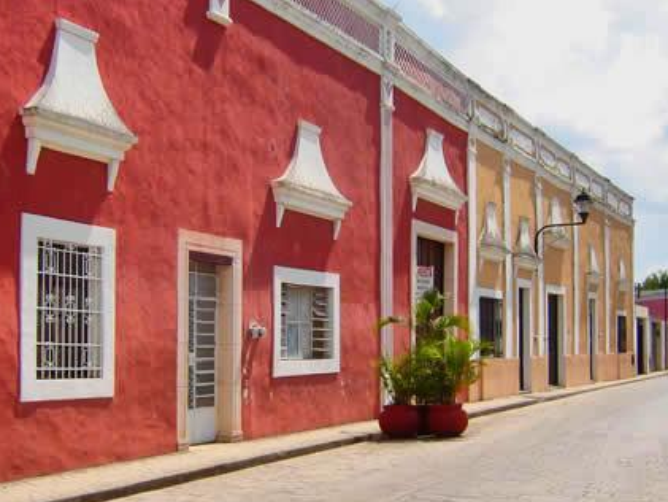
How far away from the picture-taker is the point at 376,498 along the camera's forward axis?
8.39 metres

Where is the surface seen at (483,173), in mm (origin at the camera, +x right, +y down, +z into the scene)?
(3470, -1786, 22114)

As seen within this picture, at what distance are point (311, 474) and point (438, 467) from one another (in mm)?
1418

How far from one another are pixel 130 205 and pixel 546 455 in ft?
18.9

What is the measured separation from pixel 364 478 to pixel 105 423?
9.22ft

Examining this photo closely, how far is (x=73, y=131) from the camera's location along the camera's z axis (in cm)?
953

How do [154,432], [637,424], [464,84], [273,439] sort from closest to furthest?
[154,432] < [273,439] < [637,424] < [464,84]

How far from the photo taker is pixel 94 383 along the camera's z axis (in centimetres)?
979

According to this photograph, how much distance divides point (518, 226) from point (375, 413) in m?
9.76

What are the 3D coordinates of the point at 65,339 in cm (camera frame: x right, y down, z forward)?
(-274, 90, 960)

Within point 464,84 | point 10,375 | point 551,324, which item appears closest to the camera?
point 10,375

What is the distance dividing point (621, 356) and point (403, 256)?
21.4 metres

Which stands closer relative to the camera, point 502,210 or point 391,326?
point 391,326

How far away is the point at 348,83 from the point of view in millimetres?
15722

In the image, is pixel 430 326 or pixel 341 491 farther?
pixel 430 326

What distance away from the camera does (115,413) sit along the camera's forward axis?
10.1 metres

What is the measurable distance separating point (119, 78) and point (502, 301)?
47.1 ft

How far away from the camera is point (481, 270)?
70.8 feet

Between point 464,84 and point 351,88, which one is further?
point 464,84

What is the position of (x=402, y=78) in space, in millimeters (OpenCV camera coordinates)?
(1254, -3161, 17539)

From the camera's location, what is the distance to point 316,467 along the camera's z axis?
10.8 m

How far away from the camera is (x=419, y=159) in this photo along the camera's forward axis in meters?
18.5

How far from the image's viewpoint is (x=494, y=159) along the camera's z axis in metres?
22.9
